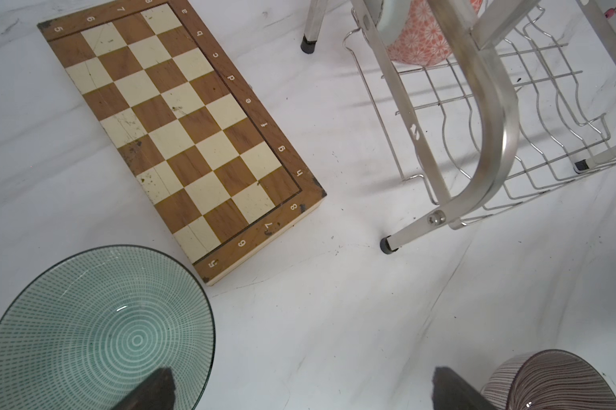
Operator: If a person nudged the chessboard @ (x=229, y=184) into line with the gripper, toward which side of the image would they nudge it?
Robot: Right.
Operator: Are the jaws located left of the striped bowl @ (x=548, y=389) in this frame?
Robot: Yes.
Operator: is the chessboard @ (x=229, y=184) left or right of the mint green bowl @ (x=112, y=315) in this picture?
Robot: Right.
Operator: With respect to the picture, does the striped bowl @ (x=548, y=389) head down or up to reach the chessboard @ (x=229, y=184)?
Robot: Up.
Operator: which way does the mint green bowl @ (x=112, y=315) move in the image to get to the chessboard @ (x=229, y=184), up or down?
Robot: Up.
